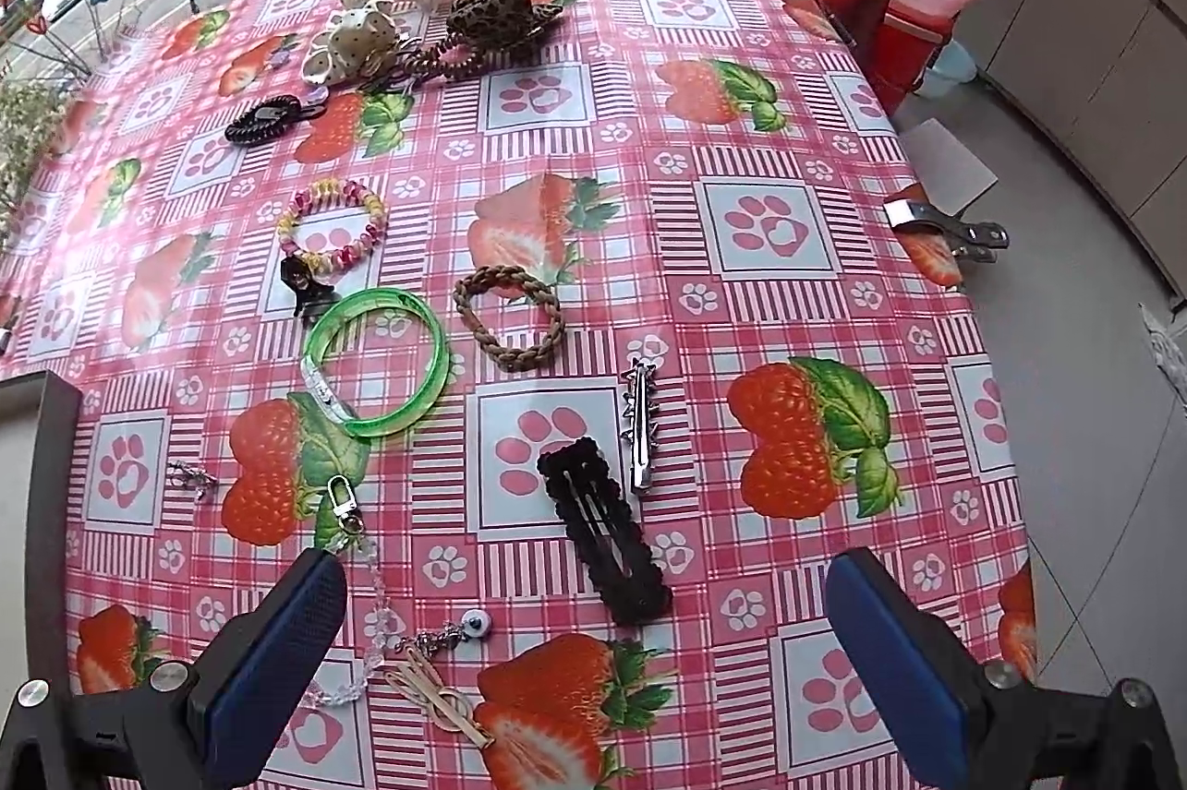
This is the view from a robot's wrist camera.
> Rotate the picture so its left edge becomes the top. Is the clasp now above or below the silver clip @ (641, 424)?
above
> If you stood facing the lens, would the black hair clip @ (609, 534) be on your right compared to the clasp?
no
